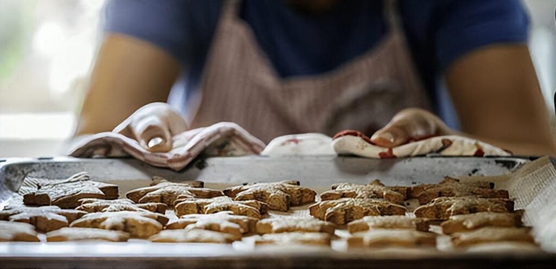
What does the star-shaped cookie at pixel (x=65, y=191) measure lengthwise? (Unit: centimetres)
7.8 cm
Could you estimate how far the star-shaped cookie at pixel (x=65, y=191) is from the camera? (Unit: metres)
0.788 m
